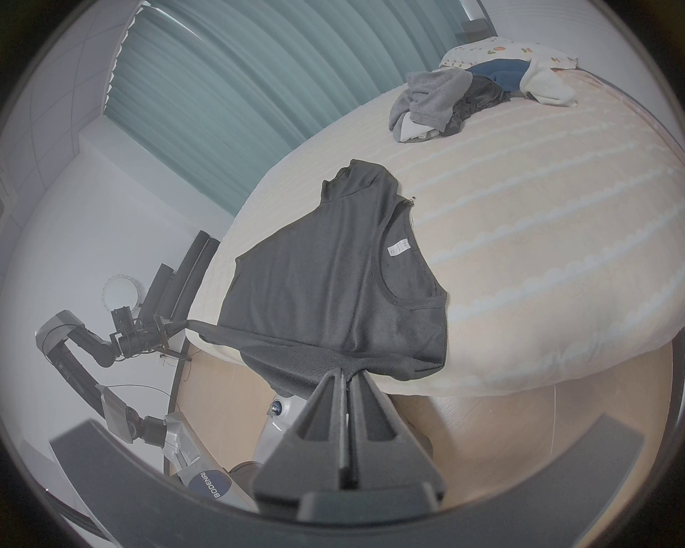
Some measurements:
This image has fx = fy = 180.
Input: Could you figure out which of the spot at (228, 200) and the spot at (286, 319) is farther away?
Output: spot at (228, 200)
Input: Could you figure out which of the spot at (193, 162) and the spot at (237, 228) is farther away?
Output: spot at (193, 162)
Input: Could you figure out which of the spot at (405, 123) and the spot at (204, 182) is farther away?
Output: spot at (204, 182)
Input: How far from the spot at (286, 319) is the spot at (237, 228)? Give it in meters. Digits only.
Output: 0.91
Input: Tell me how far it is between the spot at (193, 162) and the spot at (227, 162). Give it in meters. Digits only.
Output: 0.48
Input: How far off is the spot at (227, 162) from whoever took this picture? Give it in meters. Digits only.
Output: 1.69
